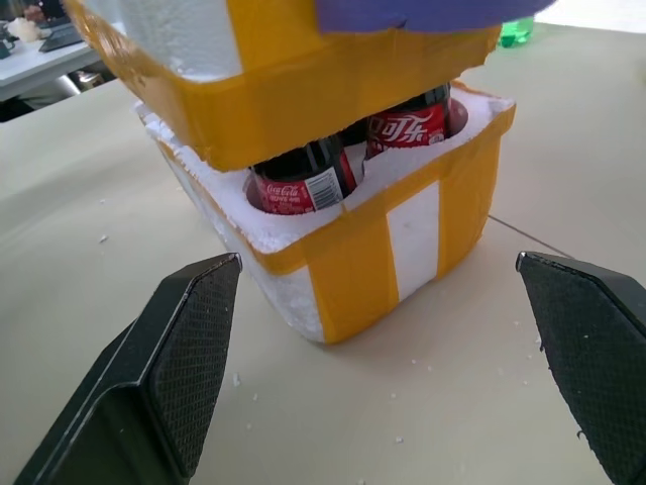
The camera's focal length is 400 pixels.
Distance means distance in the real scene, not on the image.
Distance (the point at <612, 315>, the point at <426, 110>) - 16 cm
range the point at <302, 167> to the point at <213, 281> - 11 cm
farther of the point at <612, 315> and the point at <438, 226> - the point at <438, 226>
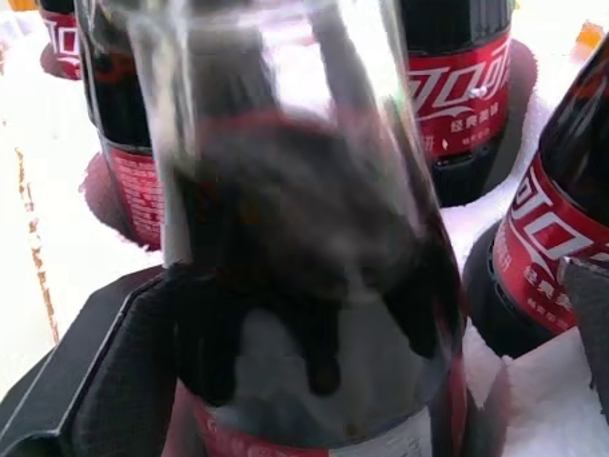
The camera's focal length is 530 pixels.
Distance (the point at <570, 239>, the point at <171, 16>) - 8 cm
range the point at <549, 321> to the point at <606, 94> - 5 cm
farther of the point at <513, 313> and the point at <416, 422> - the point at <513, 313>
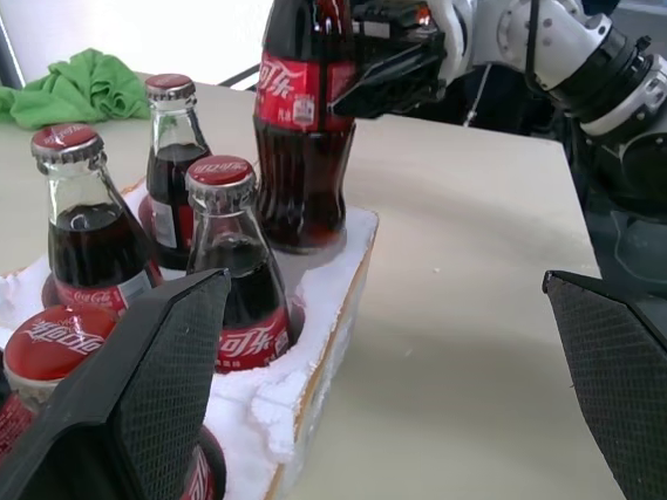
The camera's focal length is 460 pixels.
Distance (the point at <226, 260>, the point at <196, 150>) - 12 cm
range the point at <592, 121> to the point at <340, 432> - 28 cm
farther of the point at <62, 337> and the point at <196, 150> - the point at <196, 150>
